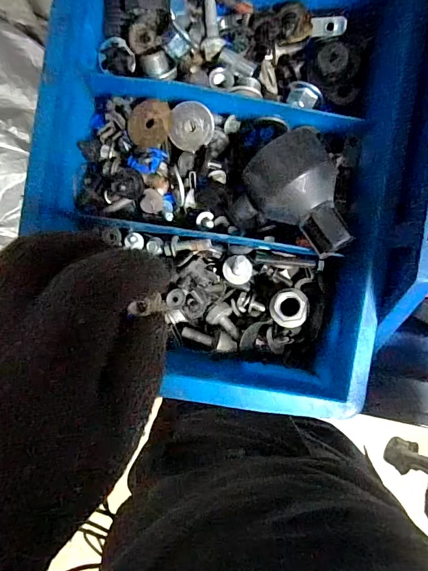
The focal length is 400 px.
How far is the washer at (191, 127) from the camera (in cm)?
25.7
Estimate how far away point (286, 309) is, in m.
0.262
